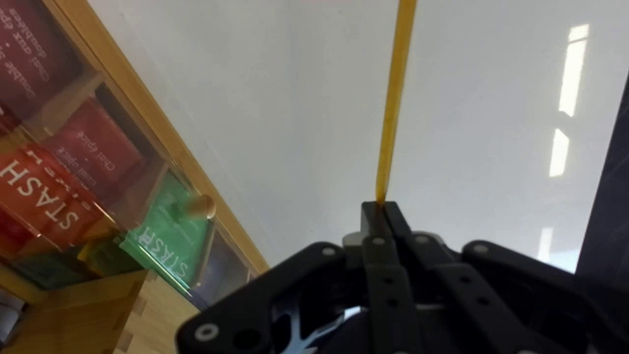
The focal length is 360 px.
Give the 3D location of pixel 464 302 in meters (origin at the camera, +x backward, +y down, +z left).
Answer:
(-0.089, 0.030, -0.037)

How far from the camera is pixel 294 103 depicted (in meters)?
0.250

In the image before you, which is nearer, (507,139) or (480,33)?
(480,33)

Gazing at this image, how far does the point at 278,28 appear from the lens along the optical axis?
21.7 cm

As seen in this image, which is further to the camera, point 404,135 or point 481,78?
point 404,135

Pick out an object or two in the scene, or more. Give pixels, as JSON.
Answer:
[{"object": "stick", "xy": [393, 108]}]

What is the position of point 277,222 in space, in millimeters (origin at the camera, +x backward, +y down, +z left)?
(-334, 40, 36)

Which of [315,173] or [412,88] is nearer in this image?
[412,88]

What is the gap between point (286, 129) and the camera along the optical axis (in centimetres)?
26.5

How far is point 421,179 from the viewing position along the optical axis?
29.6 centimetres

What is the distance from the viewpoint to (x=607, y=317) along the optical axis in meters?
0.091

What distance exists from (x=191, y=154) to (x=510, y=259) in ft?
0.764

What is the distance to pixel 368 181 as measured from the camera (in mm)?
298

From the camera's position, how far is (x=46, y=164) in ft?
0.615

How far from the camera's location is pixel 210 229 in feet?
0.896

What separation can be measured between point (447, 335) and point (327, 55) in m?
0.184

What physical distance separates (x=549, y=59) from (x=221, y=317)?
0.244m
